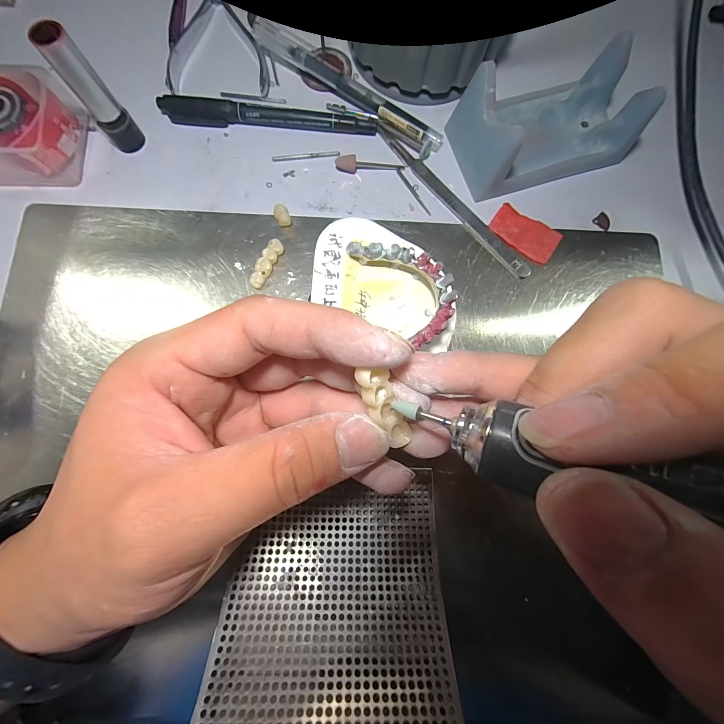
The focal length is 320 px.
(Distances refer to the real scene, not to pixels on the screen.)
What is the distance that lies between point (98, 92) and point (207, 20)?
0.370ft

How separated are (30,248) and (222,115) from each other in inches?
5.66

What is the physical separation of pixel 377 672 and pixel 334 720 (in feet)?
0.068

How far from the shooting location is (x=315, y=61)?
20.5 cm

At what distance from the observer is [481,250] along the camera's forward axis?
20.0cm

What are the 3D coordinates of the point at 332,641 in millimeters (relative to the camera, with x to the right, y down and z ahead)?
(-12, 117, 132)

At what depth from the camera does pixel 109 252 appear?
7.53 inches

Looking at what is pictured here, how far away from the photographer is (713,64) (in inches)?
9.37

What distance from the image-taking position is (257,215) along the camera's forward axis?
0.658ft

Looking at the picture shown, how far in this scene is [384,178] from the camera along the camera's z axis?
0.683 feet

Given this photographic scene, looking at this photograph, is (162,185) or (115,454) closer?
(115,454)

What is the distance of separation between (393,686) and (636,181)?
31.9 cm

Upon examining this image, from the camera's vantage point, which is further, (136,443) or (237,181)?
(237,181)

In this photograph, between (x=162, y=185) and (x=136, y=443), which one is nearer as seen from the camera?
(x=136, y=443)

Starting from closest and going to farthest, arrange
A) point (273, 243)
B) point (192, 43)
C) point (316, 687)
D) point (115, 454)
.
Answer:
point (115, 454), point (316, 687), point (273, 243), point (192, 43)

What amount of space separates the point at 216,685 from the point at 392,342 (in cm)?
14.9

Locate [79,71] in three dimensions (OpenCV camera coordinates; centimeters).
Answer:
(-14.5, -15.0, 16.2)

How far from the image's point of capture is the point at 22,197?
197mm

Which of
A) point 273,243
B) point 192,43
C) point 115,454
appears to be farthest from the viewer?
point 192,43

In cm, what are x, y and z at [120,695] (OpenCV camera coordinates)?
(-12.0, 16.5, 15.7)

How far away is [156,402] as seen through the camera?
0.094m

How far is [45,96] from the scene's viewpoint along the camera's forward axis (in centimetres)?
17.8

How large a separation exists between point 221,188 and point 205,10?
14.0 centimetres
